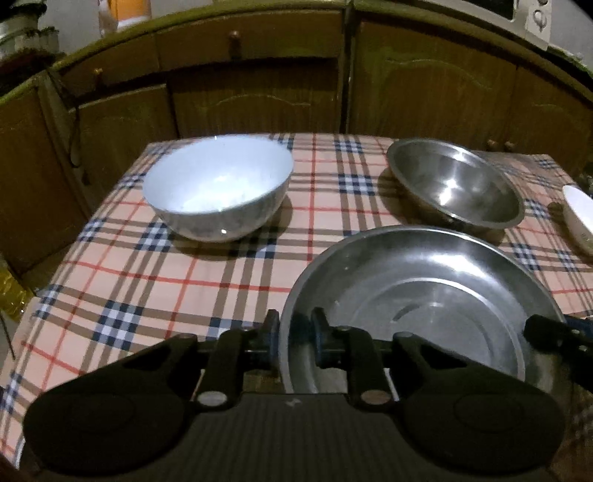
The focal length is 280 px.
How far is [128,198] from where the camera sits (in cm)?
29.3

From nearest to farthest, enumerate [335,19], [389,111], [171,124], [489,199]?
[489,199]
[335,19]
[389,111]
[171,124]

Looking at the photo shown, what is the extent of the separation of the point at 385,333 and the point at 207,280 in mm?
144

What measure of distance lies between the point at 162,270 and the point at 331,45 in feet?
1.535

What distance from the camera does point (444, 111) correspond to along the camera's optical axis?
467 mm

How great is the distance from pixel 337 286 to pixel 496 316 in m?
0.136

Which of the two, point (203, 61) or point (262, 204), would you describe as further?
point (203, 61)

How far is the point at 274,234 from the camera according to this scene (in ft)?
0.837

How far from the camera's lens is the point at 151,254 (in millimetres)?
236

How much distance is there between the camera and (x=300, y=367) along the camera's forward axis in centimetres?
13.8

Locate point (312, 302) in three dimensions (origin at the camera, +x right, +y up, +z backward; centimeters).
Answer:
(1.1, -3.2, -17.7)

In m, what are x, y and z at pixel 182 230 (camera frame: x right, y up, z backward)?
(-0.085, 0.017, -0.194)

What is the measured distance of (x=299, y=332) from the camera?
6.10 inches

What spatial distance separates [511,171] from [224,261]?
1.578ft

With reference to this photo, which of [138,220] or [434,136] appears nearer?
[138,220]

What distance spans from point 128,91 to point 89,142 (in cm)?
21.8

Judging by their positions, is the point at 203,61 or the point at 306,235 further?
the point at 203,61

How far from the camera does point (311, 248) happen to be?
0.243 metres

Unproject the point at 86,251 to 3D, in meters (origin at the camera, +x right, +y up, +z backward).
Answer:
(-0.218, 0.001, -0.229)

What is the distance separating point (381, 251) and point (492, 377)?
0.510 feet

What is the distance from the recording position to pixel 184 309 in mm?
199

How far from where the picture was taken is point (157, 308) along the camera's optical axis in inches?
7.79

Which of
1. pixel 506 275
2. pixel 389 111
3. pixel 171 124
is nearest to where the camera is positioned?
pixel 506 275
